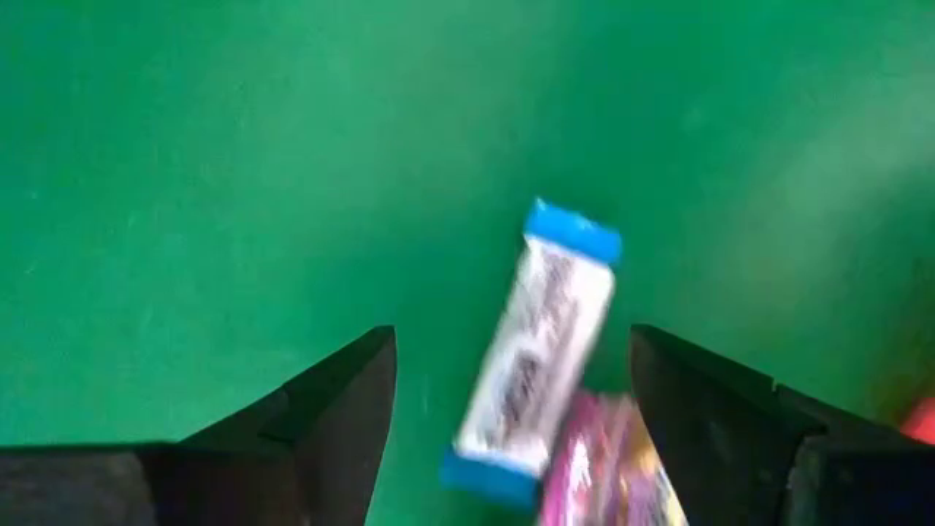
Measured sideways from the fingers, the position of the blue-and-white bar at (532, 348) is 0.7 centimeters right.
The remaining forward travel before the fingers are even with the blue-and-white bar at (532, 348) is 3.5 centimeters.
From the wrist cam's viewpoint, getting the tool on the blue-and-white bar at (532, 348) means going down.
